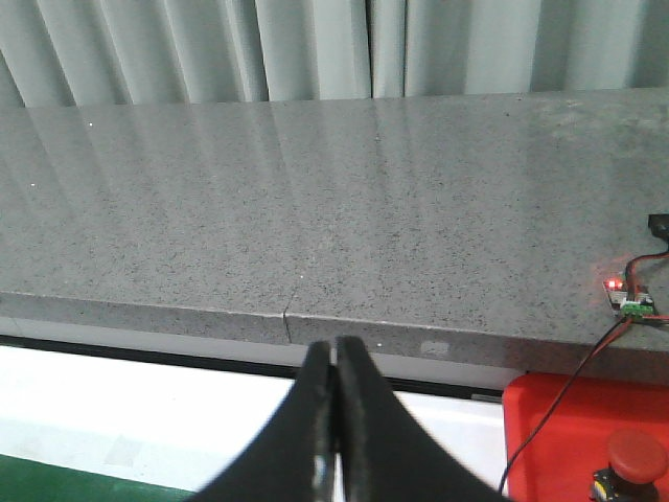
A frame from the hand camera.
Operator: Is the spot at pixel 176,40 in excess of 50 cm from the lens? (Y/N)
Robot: Y
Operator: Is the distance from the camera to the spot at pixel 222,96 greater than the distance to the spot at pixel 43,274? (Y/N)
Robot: Y
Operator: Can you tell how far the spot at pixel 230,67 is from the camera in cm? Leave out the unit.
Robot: 107.3
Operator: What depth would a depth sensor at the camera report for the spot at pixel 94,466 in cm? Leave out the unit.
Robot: 48.2
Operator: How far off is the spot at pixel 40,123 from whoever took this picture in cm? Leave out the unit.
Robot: 108.8
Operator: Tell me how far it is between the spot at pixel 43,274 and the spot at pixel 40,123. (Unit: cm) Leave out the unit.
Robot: 63.4
